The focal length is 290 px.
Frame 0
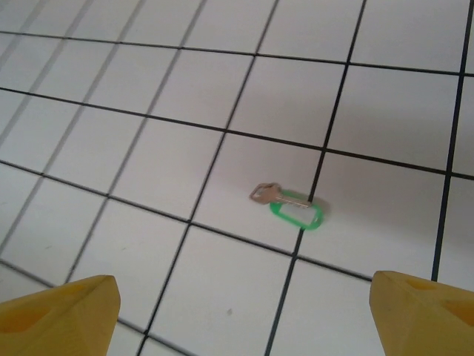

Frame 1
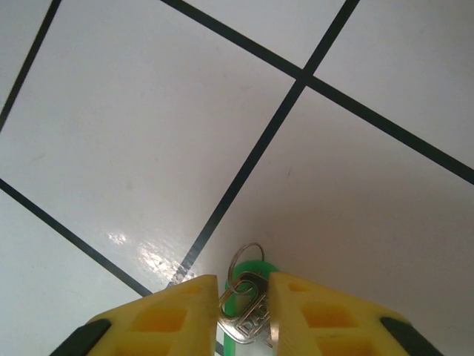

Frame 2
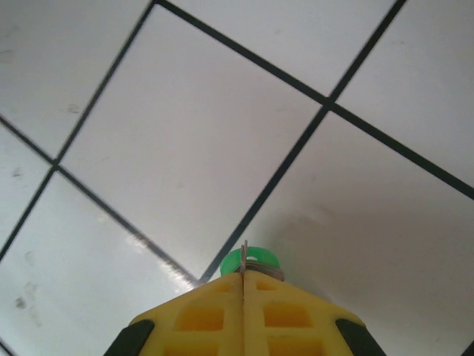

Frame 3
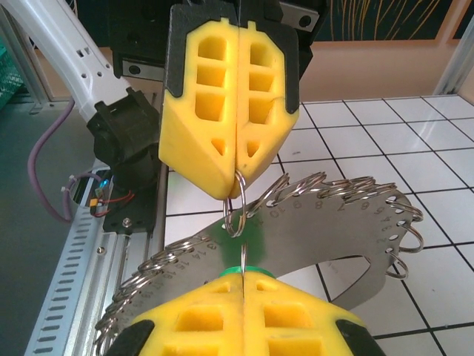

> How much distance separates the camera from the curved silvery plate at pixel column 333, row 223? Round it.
~13 cm
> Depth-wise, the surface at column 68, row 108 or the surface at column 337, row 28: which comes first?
The surface at column 68, row 108
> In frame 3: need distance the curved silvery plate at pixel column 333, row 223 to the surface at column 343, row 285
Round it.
~27 cm
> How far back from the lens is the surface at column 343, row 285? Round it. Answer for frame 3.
~36 cm
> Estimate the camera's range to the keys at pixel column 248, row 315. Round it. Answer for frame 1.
~10 cm
